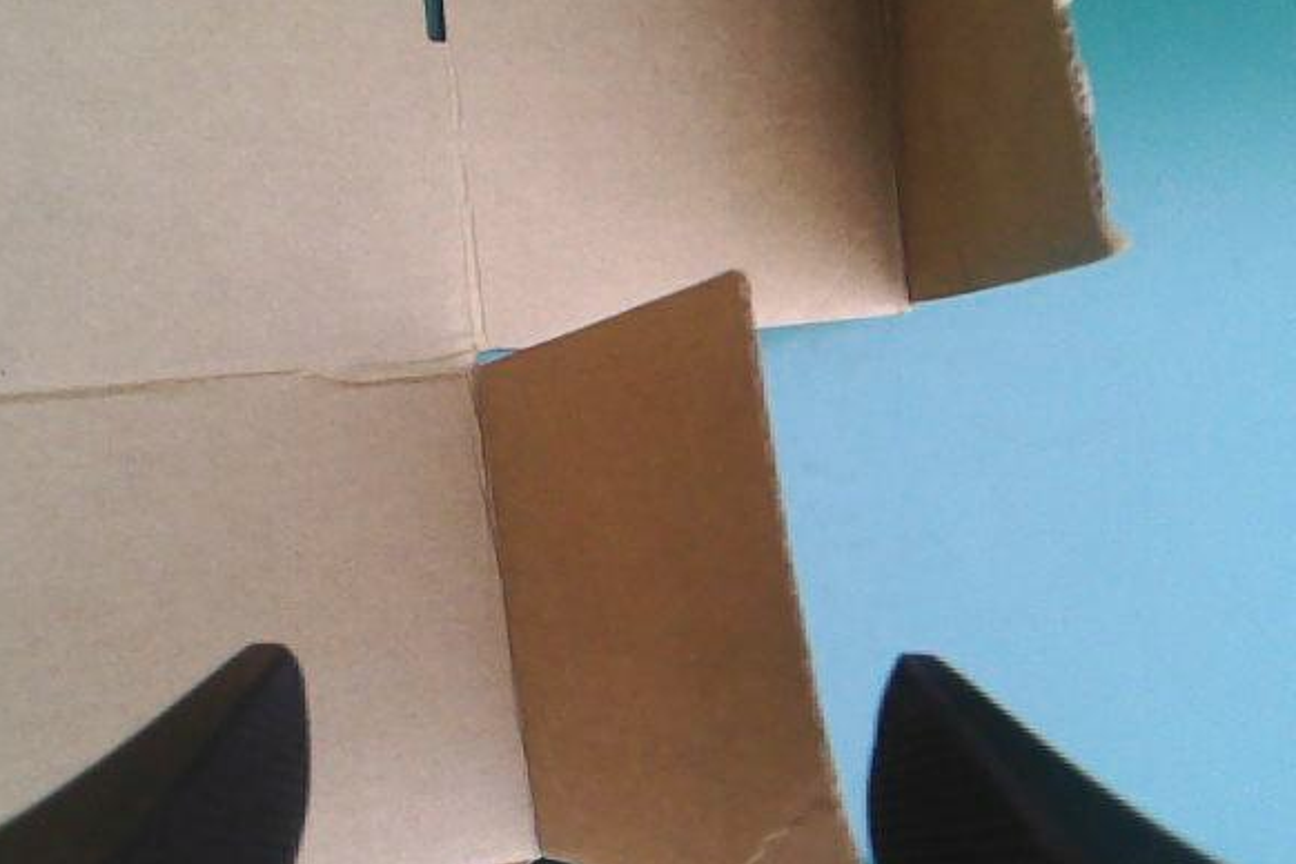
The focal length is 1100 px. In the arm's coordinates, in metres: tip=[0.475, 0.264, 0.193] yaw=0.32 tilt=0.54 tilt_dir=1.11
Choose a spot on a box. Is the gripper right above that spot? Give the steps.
Box: at (210, 223)
Going straight down, the gripper lands at: (386, 606)
Gap right in the image ≈ -0.034 m
Gap up in the image ≈ 0.070 m
Image right, in the arm's axes = (cos(yaw), sin(yaw)) = (cos(0.32), sin(0.32)) = (0.949, 0.315)
Image up, in the arm's axes = (-sin(yaw), cos(yaw)) = (-0.315, 0.949)
Move = gap right × image right + gap up × image up = -0.034 × (0.949, 0.315) + 0.070 × (-0.315, 0.949) = (-0.054, 0.056) m
Target = tip + move = (0.475, 0.264) + (-0.054, 0.056) = (0.421, 0.320) m
Length of the move = √((-0.054)² + 0.056²) = 0.078 m
Lined up (within 0.02 m)? 0.078 ≥ 0.02, so no
